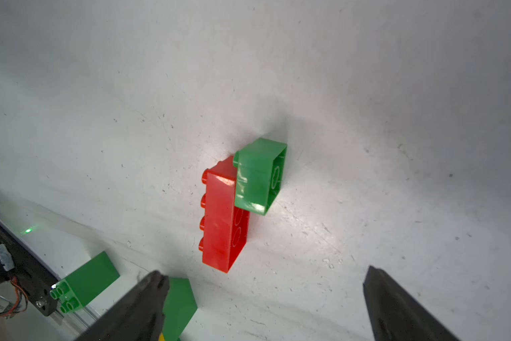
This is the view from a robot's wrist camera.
To line up with the red brick at <221, 218>, the gripper must shift left.
Projected onto the approach axis, the distance from the fingertips to the red brick at <221, 218> comes to 45 millimeters.
From the end effector fingertips to the green cube at <260, 177> it is 48 millimeters.
